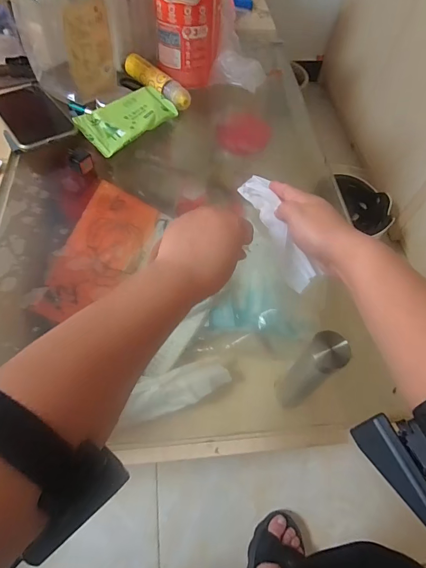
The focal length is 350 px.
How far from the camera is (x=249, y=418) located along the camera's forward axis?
1.538ft

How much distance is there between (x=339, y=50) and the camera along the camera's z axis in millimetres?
1324

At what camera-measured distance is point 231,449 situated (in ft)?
1.49

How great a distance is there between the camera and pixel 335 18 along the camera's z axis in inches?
53.28

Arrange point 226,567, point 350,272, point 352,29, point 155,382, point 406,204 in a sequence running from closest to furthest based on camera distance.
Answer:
point 350,272 < point 155,382 < point 226,567 < point 406,204 < point 352,29

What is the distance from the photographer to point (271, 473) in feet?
2.35

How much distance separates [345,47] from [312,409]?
1.33 m

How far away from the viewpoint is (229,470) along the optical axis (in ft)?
2.36

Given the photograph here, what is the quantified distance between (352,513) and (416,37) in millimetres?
1172

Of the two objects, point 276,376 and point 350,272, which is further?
point 276,376

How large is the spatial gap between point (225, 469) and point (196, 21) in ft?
2.58

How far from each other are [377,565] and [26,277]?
470mm

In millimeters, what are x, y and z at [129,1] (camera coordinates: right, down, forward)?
(-121, -409, 501)

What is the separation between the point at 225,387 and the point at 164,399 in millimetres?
95

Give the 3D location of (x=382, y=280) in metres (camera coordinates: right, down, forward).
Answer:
(0.135, -0.003, 0.274)

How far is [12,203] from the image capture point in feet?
1.36

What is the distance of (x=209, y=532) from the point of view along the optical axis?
0.67 metres

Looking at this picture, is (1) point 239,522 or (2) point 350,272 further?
(1) point 239,522

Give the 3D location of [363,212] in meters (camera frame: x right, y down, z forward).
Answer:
(0.456, -0.215, 1.044)

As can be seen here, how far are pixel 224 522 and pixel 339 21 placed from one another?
5.446 feet

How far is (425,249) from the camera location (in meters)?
0.92

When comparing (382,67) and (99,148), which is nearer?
(99,148)

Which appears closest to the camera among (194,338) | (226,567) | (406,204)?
(194,338)
